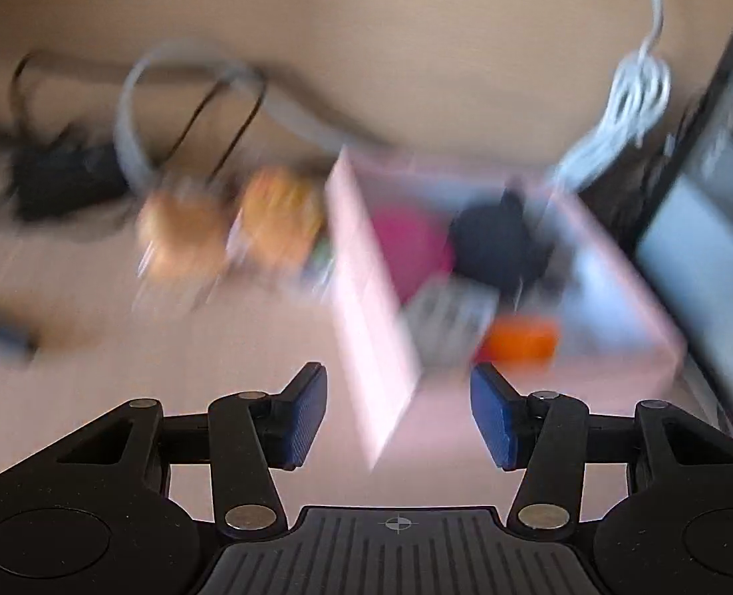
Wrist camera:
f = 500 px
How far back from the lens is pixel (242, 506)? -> ~66 mm
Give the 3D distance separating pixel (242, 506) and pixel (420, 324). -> ~216 mm
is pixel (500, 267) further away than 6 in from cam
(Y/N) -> Y
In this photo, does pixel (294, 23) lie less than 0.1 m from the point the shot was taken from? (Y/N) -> N
